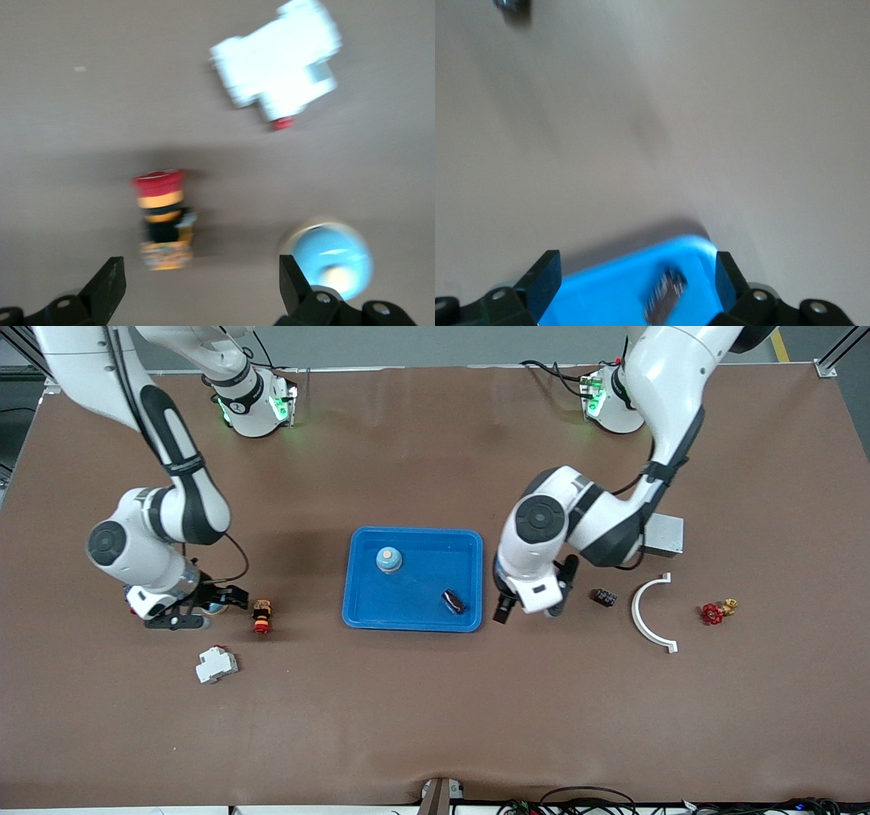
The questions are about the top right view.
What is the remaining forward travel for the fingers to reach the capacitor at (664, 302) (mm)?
Roughly 117 millimeters.
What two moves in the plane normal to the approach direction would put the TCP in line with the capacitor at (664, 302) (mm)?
22 millimeters to the right, 100 millimeters down.
